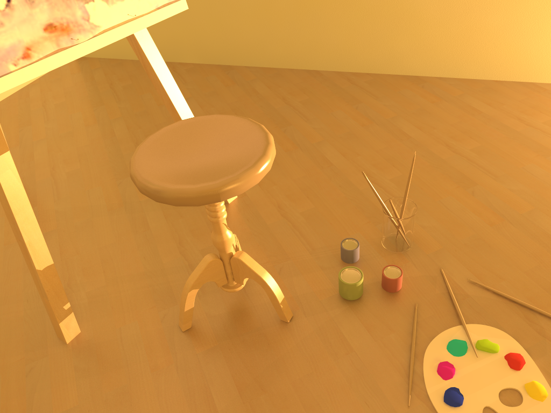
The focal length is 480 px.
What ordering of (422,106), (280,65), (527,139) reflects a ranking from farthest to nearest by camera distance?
(280,65) → (422,106) → (527,139)

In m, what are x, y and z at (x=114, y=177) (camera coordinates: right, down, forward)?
(-0.70, -0.13, 2.07)

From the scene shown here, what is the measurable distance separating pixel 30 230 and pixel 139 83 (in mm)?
1774

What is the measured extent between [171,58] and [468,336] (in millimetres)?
2484

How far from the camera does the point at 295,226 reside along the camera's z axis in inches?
67.1

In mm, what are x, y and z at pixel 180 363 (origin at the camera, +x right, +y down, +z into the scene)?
(-262, 432, 1314)

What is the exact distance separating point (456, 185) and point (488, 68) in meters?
0.94

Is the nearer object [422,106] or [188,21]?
[422,106]

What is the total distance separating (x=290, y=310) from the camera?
1386 millimetres

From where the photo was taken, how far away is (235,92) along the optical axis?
2.61 m

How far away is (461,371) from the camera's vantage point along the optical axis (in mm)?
1205

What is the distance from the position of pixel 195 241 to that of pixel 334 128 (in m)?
0.89

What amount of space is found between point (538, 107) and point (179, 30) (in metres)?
2.01

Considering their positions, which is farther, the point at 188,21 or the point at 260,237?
the point at 188,21

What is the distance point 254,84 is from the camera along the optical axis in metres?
2.67

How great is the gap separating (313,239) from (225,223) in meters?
0.46

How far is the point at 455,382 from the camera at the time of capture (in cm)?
118

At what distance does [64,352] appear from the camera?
4.53 feet

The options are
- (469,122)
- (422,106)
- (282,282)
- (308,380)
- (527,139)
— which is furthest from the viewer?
(422,106)

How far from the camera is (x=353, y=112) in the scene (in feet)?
7.55

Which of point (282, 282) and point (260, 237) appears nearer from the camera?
point (282, 282)

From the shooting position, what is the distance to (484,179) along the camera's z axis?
5.91 ft

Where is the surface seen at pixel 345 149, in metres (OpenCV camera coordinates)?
(0.30, -0.25, 2.06)
